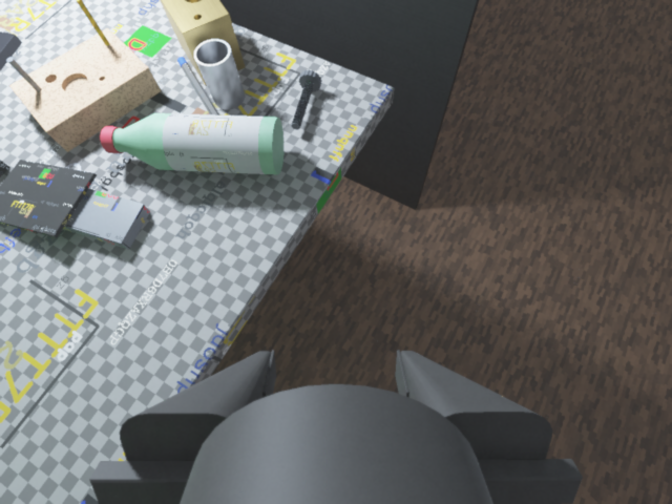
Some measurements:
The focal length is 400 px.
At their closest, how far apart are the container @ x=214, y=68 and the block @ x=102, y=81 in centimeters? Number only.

7.3

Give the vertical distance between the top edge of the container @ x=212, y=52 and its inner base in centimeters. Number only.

6.7

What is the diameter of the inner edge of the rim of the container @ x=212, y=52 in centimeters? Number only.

3.8

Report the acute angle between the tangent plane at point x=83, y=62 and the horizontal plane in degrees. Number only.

0

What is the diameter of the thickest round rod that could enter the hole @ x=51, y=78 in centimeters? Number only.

1.5

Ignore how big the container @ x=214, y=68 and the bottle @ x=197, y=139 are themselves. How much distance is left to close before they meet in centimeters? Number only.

4.6

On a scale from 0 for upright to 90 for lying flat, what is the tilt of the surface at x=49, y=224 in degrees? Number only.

80

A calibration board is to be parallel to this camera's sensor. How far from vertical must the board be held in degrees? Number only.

67

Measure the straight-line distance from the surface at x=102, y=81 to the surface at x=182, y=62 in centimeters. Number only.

10.2

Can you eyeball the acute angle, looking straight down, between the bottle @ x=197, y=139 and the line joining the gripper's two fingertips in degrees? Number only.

5

